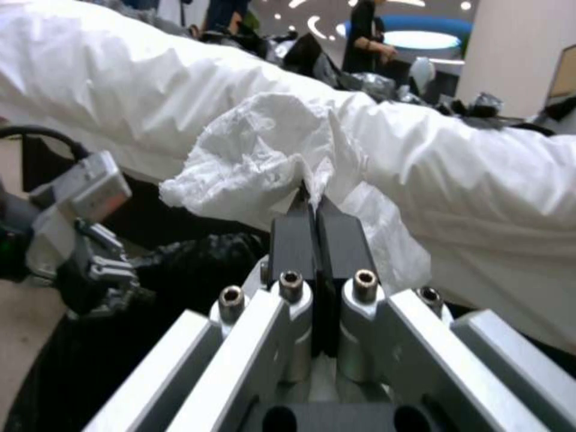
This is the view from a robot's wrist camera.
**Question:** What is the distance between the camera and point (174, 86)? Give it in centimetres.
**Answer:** 55.6

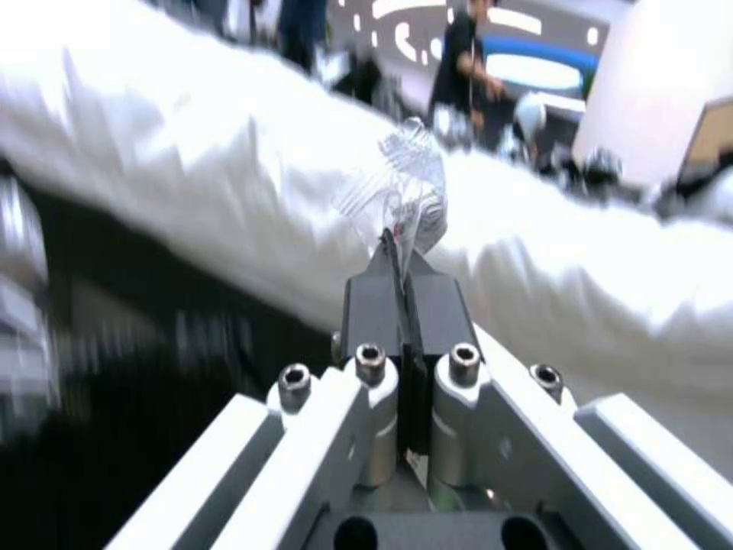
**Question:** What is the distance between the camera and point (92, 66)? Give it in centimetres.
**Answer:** 54.2

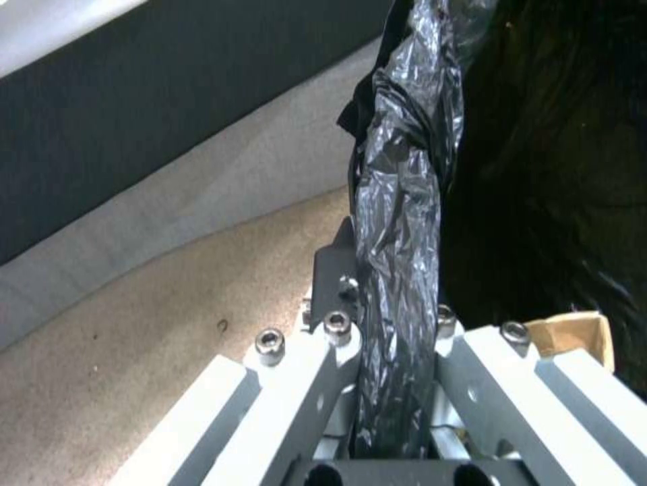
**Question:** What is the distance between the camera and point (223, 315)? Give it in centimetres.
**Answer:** 47.4

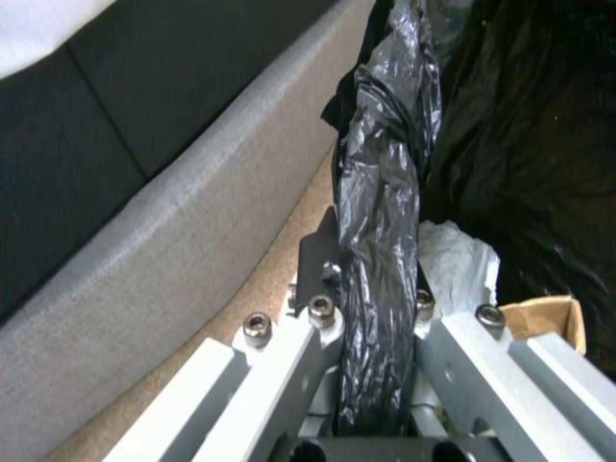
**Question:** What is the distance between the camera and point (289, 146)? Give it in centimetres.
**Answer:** 45.4

